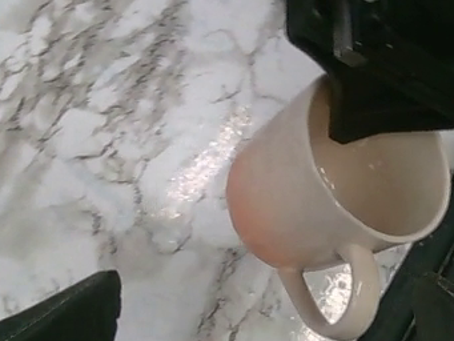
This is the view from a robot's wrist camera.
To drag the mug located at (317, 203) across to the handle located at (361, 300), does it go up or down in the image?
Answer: Down.
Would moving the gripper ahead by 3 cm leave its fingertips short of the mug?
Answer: Yes.
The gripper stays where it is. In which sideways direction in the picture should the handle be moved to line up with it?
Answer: Left.
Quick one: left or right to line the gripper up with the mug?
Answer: Right.
